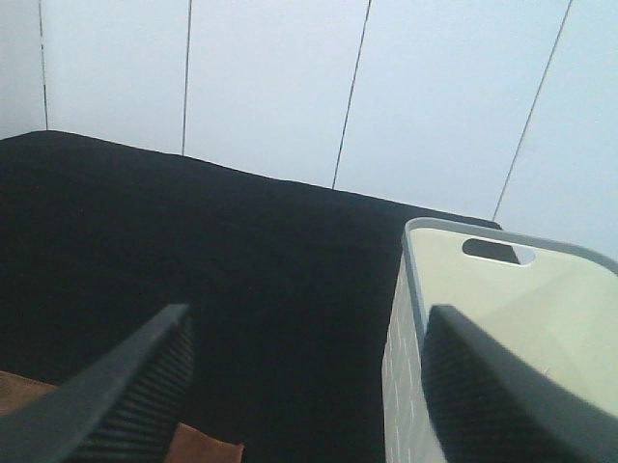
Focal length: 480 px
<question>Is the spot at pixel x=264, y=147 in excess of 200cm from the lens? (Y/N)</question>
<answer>N</answer>
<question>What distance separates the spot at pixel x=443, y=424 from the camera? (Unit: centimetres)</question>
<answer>10.5</answer>
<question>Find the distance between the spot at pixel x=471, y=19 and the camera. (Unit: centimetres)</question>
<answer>75.5</answer>
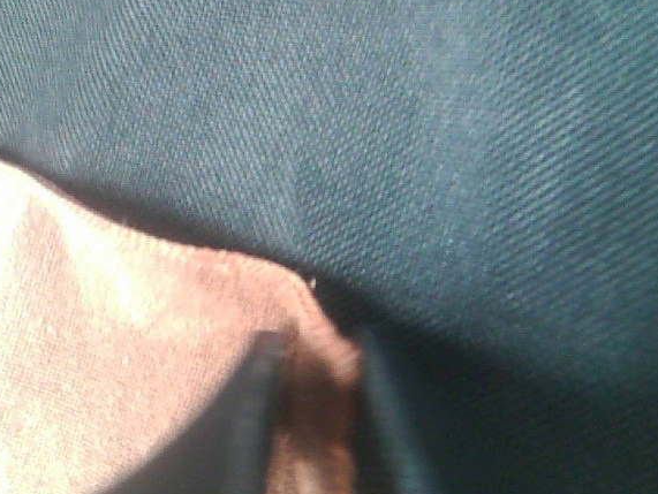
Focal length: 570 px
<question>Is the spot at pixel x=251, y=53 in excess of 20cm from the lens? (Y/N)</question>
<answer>N</answer>
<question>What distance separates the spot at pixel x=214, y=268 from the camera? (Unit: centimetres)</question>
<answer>13.8</answer>
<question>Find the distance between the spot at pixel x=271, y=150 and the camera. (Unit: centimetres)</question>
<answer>11.5</answer>
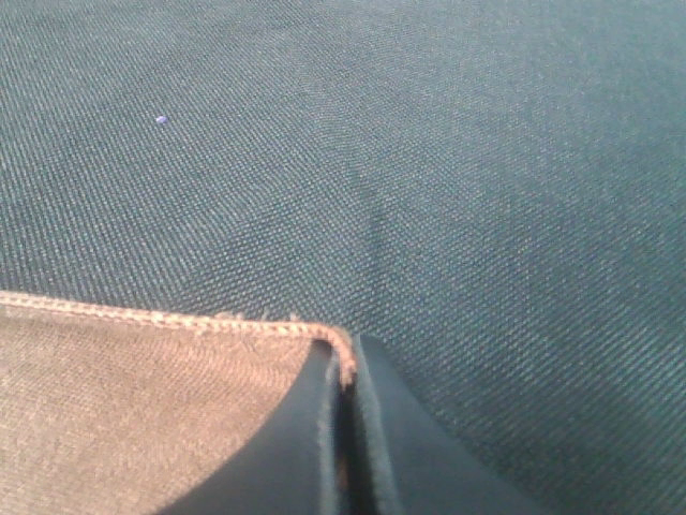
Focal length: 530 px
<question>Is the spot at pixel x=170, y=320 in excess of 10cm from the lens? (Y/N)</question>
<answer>Y</answer>
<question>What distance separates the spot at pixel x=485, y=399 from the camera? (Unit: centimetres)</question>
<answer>14.3</answer>
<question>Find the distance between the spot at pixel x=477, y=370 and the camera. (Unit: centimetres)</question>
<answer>14.3</answer>
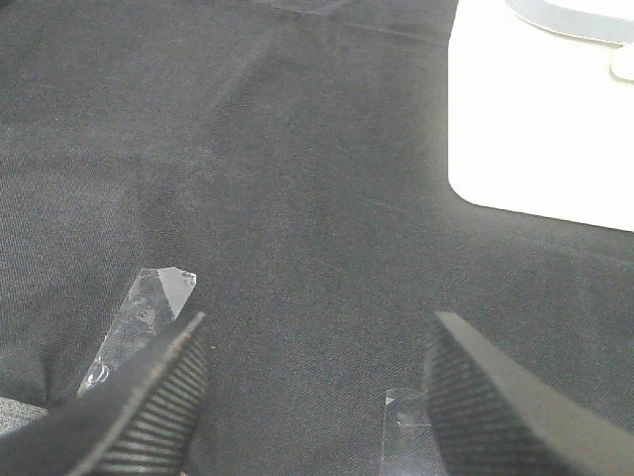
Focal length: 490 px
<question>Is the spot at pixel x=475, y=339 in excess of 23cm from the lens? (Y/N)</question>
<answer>N</answer>
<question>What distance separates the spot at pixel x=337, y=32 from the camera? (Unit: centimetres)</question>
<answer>62.5</answer>
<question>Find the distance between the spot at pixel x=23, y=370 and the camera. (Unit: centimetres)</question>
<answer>33.7</answer>
